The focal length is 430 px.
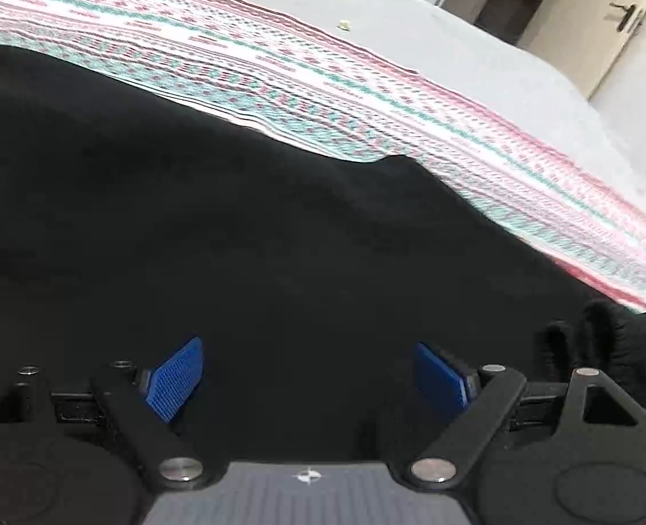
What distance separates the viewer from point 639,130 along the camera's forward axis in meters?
1.350

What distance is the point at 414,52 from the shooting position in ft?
1.760

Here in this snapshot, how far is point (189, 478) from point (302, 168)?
0.601ft

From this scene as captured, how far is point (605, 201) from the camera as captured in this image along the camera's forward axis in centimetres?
47.0

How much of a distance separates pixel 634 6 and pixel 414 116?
191.5cm

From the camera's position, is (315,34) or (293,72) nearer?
(293,72)

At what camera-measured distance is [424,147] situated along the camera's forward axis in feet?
1.049

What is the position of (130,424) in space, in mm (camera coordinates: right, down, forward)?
(-36, 31, 70)

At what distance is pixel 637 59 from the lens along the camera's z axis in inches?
53.05

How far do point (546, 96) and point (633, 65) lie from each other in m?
1.222

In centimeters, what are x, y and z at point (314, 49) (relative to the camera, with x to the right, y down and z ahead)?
(-0.7, -20.7, 37.9)

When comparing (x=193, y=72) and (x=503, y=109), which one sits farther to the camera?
(x=503, y=109)

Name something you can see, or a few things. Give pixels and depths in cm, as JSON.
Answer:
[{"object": "striped blanket", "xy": [379, 84], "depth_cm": 37.8}, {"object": "black pants", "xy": [184, 210], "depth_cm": 17.6}]

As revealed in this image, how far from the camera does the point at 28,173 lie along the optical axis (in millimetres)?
151

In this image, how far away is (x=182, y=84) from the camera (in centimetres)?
24.8

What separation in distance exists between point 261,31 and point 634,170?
0.824m

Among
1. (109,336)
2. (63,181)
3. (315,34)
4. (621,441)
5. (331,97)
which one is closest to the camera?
(621,441)

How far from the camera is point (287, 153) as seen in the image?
22.3 cm
